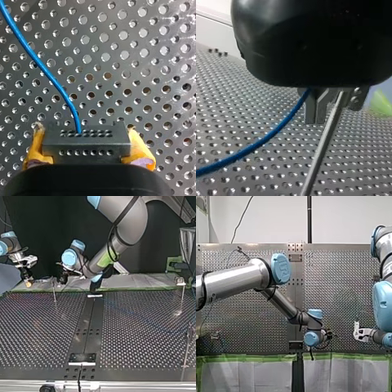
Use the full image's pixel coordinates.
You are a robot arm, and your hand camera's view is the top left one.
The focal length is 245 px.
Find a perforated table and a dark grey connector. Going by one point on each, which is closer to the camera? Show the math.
Perforated table: at (172, 82), depth: about 25.9 cm
Dark grey connector: at (87, 145), depth: about 12.3 cm
Comparison: 12.3 < 25.9
Answer: dark grey connector
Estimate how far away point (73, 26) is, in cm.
25.9
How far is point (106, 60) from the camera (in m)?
0.265
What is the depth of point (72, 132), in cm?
13.3
